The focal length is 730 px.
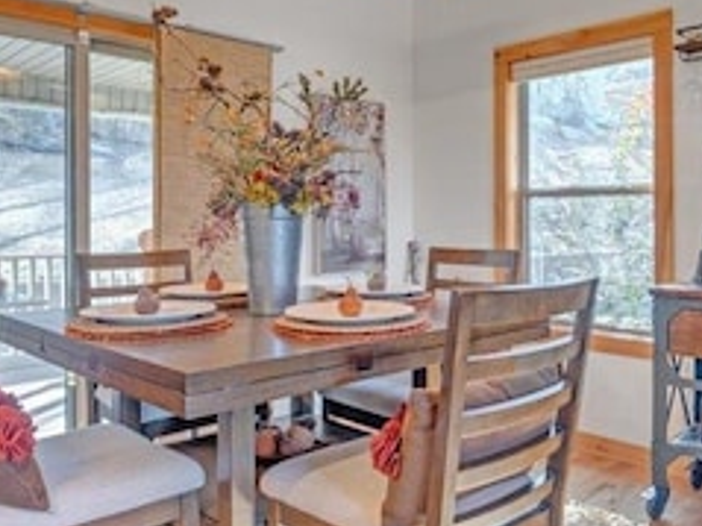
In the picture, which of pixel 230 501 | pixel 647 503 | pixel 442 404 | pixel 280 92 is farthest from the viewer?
pixel 280 92

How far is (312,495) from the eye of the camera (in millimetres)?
1549

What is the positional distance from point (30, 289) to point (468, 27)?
2619 mm

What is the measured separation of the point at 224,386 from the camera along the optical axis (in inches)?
52.4

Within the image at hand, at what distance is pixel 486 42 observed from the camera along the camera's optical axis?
398cm

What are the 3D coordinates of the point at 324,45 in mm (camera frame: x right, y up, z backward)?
(-119, 1203, -3976)

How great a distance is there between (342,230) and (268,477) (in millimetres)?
2576

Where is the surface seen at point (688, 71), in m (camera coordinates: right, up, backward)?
(1.51, 0.85, -3.07)

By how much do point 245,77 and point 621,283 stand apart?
6.97 ft

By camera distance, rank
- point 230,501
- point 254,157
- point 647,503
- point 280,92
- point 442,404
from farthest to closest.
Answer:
point 280,92 > point 647,503 > point 254,157 > point 230,501 > point 442,404

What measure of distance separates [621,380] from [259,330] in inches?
90.9

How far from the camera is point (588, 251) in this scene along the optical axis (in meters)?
3.69

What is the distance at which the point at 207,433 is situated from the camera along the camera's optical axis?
222cm

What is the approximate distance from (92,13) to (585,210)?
2.49m

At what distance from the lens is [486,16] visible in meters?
3.97

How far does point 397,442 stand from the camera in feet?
4.56

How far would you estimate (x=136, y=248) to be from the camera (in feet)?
11.0

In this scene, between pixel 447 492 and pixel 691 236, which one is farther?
pixel 691 236

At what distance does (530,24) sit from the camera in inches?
147

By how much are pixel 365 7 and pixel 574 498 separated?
2.83 meters

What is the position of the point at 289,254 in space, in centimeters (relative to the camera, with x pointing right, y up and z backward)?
(-15, 3, -199)

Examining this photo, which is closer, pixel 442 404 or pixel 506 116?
pixel 442 404

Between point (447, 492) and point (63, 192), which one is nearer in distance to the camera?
point (447, 492)
